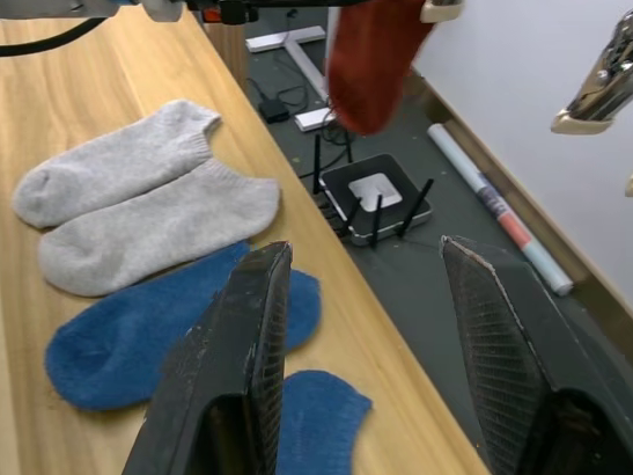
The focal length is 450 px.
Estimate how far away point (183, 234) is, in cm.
34.9
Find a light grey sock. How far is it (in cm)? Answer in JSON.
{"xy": [126, 162], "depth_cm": 39.6}
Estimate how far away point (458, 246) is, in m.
0.095
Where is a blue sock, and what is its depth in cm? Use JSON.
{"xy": [105, 356], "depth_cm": 28.7}
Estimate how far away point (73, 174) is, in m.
0.375
